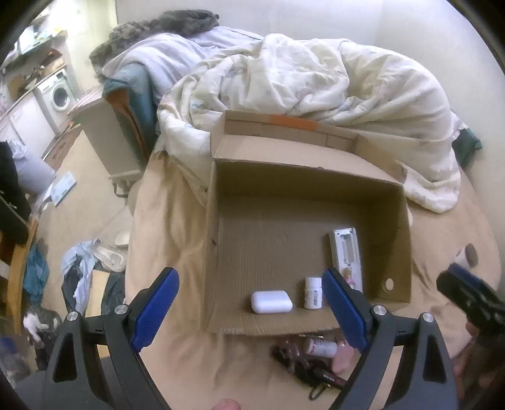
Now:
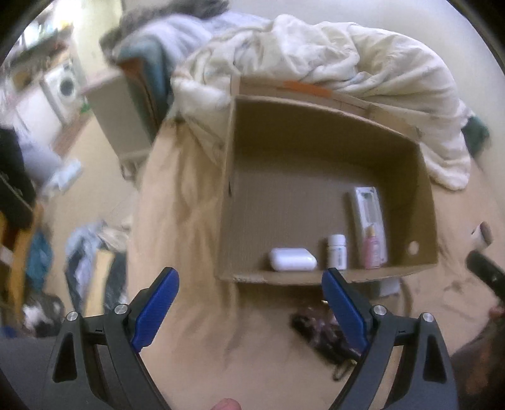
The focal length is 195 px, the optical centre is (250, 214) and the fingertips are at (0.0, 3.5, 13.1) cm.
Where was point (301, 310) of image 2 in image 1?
[280, 343]
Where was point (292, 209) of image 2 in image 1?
[273, 254]
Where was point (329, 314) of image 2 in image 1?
[305, 345]
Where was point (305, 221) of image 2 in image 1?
[285, 265]
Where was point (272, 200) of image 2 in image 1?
[254, 246]
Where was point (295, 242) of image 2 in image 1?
[275, 284]
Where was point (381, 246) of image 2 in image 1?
[356, 285]
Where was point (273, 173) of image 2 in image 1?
[255, 220]
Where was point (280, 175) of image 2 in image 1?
[262, 221]
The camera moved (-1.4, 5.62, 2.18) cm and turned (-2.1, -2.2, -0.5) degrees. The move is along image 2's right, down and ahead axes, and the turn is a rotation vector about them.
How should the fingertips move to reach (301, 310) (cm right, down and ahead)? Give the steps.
Same point in image 1: (280, 343)
Lens distortion: too large to triangulate
Depth ≈ 21.7 cm
Right of the camera ≈ 6.5 cm
Down from the camera ≈ 12.0 cm
Offset = (right, down, depth) − fingertips = (6.5, 12.0, 21.7) − (0.0, 3.5, 13.1) = (6.5, 8.5, 8.6) cm
Between the fingers? no
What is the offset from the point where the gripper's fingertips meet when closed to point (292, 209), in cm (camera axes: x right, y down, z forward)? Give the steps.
Same point in image 1: (273, 254)
Lens distortion: small
Corrected for the turn = (273, 254) rotated by (2.1, 2.2, 0.5) degrees = (280, 247)
Disparity in y = 247 − 209 = 38 px
Pixels from centre = 247 − 214 = 33 px
Depth = (focal length × move down − pixels from centre × move ahead) ÷ disparity = (195 × 5.62 − 33 × 2.18) ÷ 38 = (1095.9 − 71.94) ÷ 38 = 1023.96 ÷ 38 = 26.9 cm
Right of the camera ≈ 6.0 cm
Down from the camera ≈ -0.8 cm
Offset = (right, down, depth) − fingertips = (6.0, -0.8, 26.9) − (0.0, 3.5, 13.1) = (6.0, -4.3, 13.8) cm
Between the fingers? no
